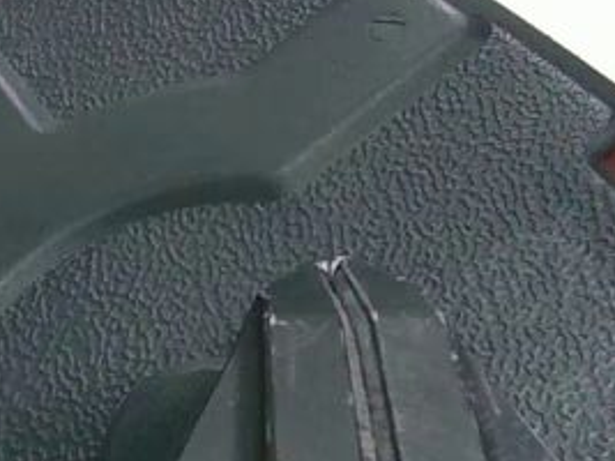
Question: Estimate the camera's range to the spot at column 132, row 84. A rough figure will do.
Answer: 14 centimeters.

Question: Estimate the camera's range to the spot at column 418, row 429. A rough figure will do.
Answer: 7 centimeters.

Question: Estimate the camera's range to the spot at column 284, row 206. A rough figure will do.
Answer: 12 centimeters.

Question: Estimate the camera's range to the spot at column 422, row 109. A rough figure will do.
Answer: 13 centimeters.

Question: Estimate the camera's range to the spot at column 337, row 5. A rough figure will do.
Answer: 14 centimeters.

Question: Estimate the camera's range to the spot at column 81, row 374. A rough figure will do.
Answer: 11 centimeters.

